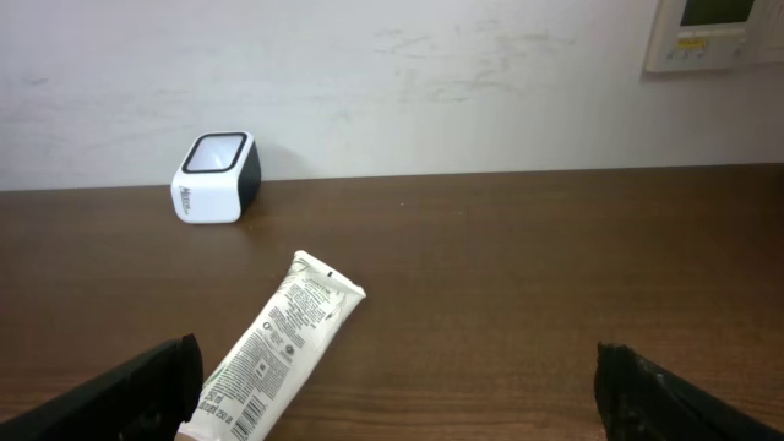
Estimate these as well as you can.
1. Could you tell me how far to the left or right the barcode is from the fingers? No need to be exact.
9 centimeters left.
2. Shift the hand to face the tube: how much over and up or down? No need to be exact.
8 centimeters left, then 13 centimeters down.
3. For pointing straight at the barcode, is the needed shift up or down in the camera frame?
Down.
